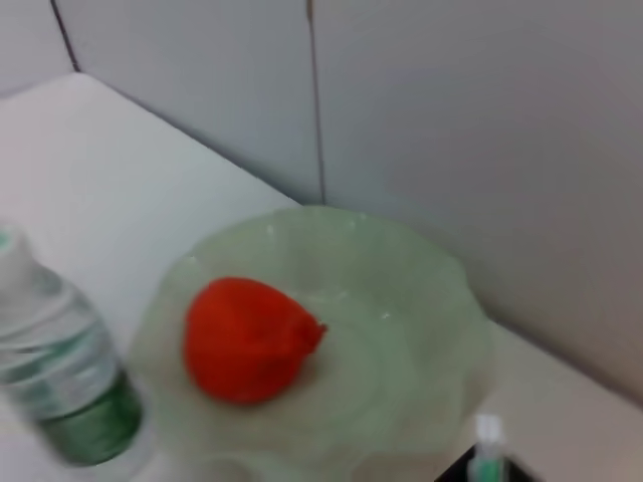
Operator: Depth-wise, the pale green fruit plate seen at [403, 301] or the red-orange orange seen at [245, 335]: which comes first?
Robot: the red-orange orange
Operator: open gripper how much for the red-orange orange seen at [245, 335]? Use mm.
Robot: 80 millimetres
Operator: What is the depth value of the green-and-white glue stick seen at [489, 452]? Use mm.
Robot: 259 millimetres
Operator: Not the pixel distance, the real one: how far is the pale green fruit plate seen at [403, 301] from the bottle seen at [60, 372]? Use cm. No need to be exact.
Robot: 23 centimetres
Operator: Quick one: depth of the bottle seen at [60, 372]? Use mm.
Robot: 292 millimetres
